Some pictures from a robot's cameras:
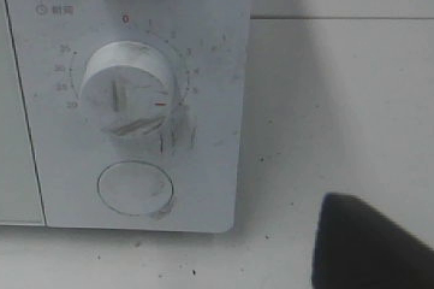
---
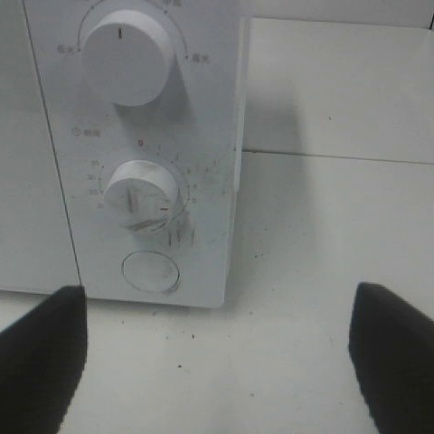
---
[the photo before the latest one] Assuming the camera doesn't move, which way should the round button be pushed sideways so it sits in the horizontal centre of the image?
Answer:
Right.
